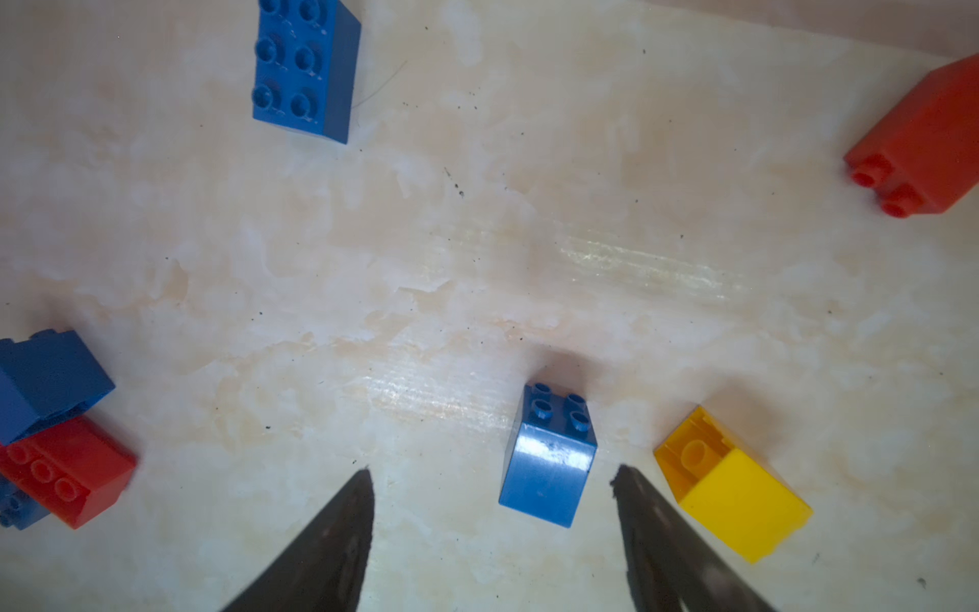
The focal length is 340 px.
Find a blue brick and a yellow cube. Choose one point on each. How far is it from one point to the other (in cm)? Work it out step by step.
Blue brick: at (552, 447), depth: about 14.0 cm
Yellow cube: at (732, 493), depth: about 13.2 cm
Gap across the image: about 7.0 cm
Depth gap = 14.0 - 13.2 = 0.8 cm
Total distance = sqrt(gap across the image^2 + depth gap^2) = sqrt(7.0^2 + 0.8^2) = 7.0 cm
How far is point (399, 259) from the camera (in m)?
0.165
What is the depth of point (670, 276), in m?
0.151
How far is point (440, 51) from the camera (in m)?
0.147
